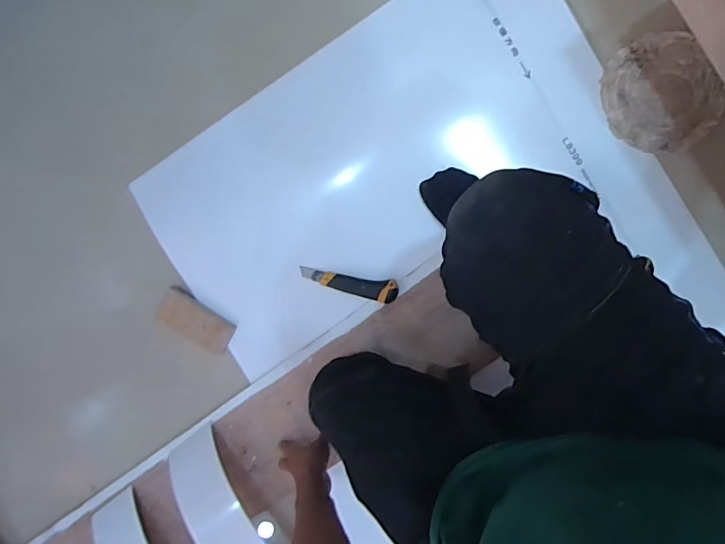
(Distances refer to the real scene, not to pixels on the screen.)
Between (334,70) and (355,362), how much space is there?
1.656 ft

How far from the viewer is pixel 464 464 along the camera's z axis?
484 millimetres

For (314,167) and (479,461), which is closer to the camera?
(479,461)

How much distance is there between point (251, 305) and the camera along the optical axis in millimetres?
836

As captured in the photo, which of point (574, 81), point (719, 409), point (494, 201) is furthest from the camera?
point (574, 81)

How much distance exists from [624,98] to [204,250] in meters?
0.744

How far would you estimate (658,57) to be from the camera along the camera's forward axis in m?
0.681

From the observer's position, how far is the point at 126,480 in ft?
2.814

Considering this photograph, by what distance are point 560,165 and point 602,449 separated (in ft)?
1.654

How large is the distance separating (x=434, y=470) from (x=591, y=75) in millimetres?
644

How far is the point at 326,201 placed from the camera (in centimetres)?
83.9

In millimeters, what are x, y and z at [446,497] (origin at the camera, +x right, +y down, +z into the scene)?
(94, 251, 493)

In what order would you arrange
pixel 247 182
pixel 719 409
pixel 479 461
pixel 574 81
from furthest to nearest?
pixel 247 182 → pixel 574 81 → pixel 479 461 → pixel 719 409

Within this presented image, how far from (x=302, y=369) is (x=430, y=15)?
0.650 metres

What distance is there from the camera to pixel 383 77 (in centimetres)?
77.9

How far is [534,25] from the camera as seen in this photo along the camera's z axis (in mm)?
701

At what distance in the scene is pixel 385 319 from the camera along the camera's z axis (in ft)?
2.549

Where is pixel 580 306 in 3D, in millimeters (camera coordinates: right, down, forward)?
(147, 23, 294)

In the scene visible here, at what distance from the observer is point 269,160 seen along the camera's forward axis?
80.7cm

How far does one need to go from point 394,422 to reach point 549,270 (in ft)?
1.229

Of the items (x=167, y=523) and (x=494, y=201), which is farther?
(x=167, y=523)

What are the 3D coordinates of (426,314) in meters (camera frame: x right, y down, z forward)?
(0.111, 0.073, 0.770)

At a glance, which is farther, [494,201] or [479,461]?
[479,461]
